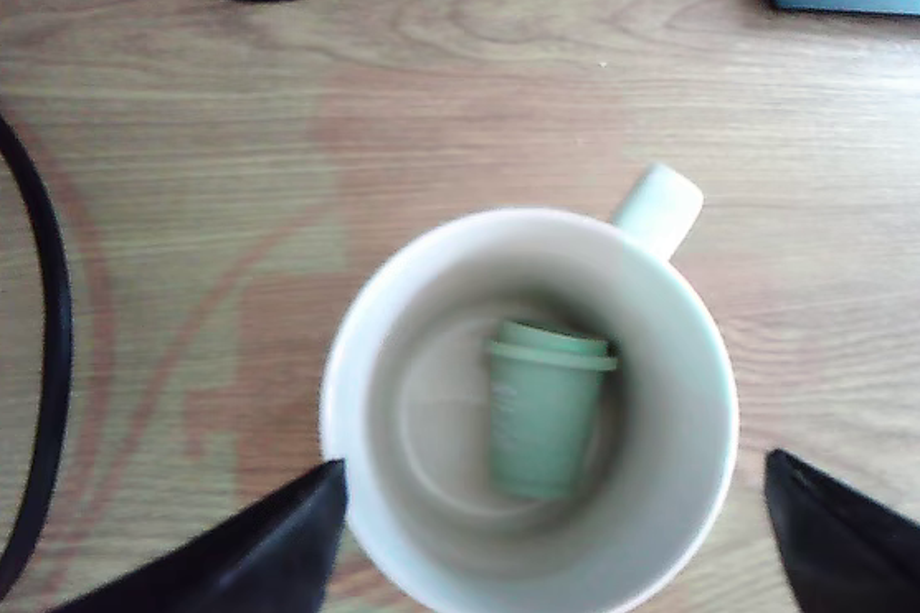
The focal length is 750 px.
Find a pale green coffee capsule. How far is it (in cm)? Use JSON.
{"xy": [549, 408], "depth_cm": 19.8}
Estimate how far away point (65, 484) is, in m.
0.211
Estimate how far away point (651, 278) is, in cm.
15.8
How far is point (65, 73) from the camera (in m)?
0.230
